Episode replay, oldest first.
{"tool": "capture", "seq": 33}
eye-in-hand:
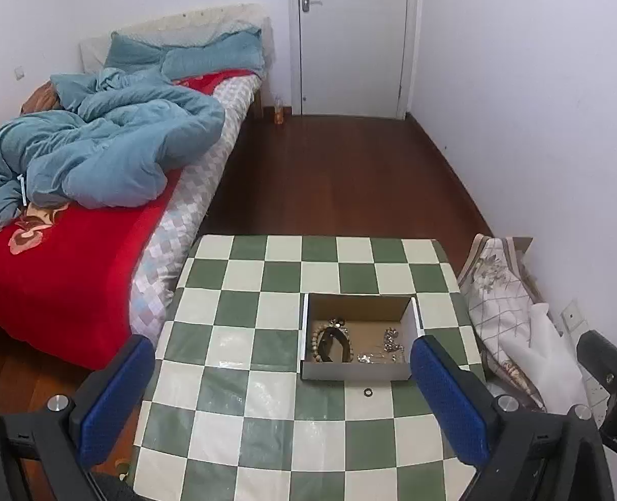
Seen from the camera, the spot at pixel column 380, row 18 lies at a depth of 1.766 meters.
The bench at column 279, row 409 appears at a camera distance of 0.424 meters.
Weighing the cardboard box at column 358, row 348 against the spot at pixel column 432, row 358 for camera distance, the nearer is the spot at pixel column 432, row 358.
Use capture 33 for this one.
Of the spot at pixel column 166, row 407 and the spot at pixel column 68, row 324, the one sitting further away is the spot at pixel column 68, row 324.
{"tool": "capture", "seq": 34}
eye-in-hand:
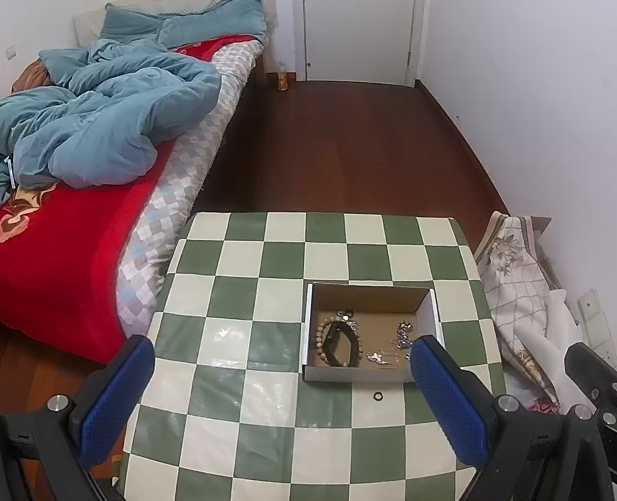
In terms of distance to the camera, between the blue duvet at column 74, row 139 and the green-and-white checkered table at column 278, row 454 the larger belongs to the blue duvet.
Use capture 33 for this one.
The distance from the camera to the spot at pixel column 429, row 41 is 1.667 meters.
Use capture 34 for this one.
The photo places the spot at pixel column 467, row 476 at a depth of 0.309 meters.
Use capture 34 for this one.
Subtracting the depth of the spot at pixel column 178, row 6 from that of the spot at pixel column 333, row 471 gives -1.195 meters.
